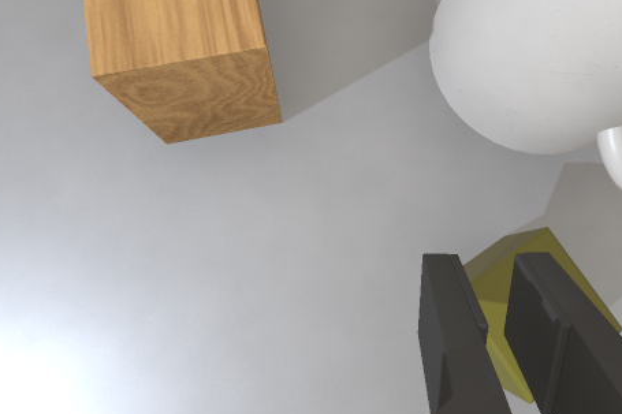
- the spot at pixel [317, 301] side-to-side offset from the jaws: 1.7 inches left.
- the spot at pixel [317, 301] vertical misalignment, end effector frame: 1.4 inches down.
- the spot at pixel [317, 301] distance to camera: 6.5 inches.
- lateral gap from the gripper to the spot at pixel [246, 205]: 2.7 inches left.
